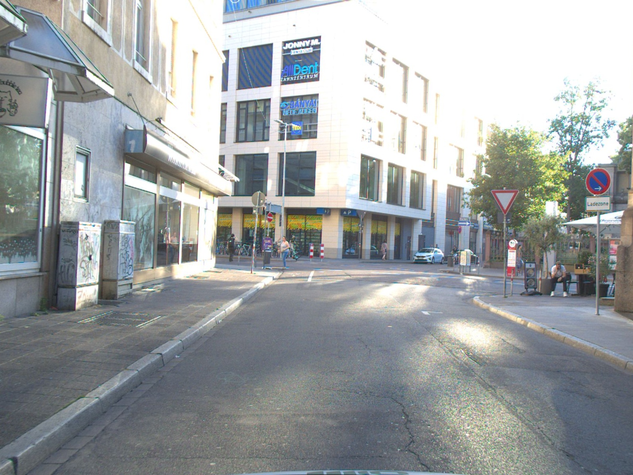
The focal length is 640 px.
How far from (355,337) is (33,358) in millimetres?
4753

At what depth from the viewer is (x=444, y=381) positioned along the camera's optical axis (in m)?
6.82

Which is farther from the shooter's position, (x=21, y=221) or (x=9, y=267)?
(x=21, y=221)

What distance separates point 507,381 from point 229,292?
10.6 metres

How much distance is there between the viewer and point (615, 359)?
9.28 m

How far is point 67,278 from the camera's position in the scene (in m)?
11.2

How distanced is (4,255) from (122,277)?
4.18 m

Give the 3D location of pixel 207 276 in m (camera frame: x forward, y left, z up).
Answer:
(22.31, 3.78, -1.28)

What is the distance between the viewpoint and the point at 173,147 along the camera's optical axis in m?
17.0

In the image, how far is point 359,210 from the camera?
50.7m

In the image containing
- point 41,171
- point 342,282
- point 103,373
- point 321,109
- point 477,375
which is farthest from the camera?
point 321,109

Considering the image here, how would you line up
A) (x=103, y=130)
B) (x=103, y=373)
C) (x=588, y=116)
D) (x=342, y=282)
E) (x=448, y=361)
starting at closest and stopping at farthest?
(x=103, y=373) → (x=448, y=361) → (x=103, y=130) → (x=342, y=282) → (x=588, y=116)

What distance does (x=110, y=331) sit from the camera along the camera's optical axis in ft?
29.9

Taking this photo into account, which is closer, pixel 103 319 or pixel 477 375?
pixel 477 375

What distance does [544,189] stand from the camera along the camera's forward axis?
147 feet

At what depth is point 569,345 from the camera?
10348 mm

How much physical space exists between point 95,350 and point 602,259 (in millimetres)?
17731

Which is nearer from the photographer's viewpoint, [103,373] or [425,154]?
[103,373]

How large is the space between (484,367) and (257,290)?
11687 mm

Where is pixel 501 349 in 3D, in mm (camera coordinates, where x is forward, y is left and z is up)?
(9263, -2685, -1546)

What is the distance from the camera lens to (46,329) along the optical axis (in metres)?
8.84

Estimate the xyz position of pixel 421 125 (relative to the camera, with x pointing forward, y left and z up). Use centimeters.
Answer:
(6201, -1023, 1039)

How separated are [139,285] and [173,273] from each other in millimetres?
3388
